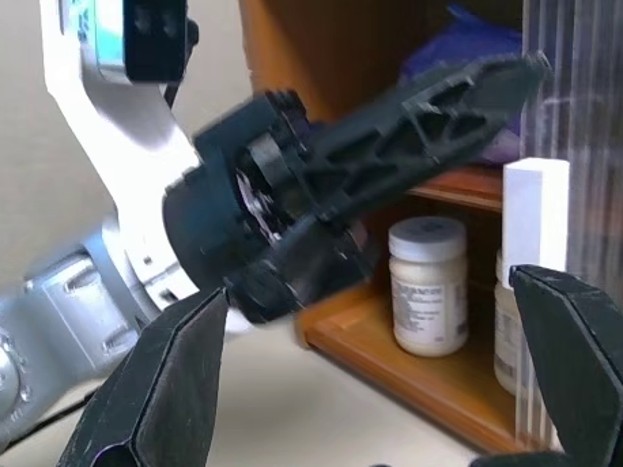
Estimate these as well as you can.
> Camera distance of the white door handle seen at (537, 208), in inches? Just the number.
9.9
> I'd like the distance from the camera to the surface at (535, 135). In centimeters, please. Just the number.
25.6
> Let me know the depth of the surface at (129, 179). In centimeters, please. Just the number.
16.6
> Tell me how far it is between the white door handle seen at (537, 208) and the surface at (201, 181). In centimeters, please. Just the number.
16.7
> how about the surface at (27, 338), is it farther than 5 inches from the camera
yes
